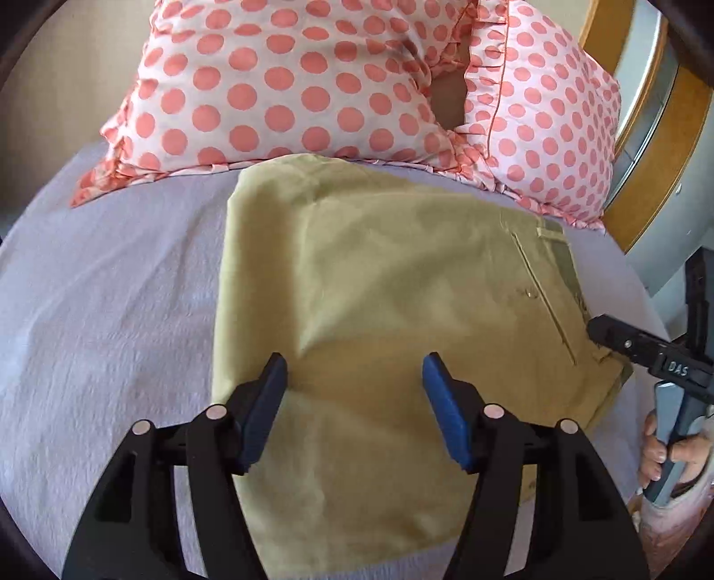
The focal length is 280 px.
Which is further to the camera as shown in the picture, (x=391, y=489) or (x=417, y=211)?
(x=417, y=211)

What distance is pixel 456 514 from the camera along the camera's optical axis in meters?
0.077

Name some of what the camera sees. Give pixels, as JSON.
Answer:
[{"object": "lilac bed sheet", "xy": [112, 312]}]

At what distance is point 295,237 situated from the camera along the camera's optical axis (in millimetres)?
156

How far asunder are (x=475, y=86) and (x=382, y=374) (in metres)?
0.444

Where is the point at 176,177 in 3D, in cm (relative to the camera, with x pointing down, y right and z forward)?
(-10.9, -17.2, 20.5)

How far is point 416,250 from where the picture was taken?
0.539 ft

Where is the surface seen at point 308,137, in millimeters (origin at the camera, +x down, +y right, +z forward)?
(-151, -47, 235)

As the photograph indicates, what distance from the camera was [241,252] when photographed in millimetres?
134

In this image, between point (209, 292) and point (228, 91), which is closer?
point (209, 292)

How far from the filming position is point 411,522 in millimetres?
75

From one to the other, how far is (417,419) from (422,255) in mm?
97

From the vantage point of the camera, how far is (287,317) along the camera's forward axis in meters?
0.131

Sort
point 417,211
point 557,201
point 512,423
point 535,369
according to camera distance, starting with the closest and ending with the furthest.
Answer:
1. point 512,423
2. point 535,369
3. point 417,211
4. point 557,201

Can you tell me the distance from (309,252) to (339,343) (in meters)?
0.055

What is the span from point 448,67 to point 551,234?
305 mm

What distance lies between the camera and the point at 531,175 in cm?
31.3

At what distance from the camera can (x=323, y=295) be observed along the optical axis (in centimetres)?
14.0
